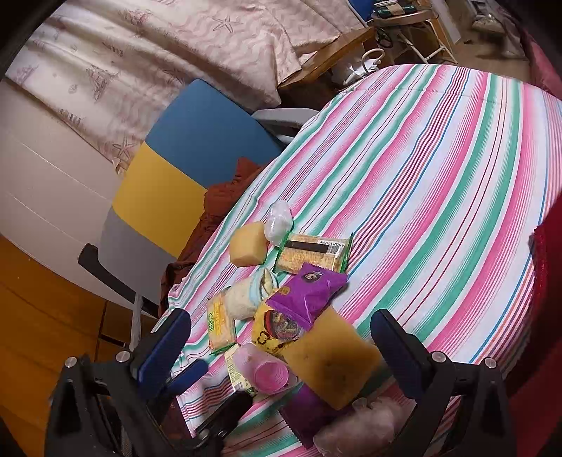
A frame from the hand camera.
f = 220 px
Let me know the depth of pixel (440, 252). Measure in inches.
The depth is 6.1 inches.
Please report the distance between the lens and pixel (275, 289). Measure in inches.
About 10.6 inches from the camera.
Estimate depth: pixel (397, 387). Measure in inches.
Approximately 5.1 inches.
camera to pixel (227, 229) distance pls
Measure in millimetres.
450 millimetres.
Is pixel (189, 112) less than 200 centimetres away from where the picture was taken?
yep
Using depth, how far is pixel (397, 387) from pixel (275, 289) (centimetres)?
Straight line: 18.3 centimetres.
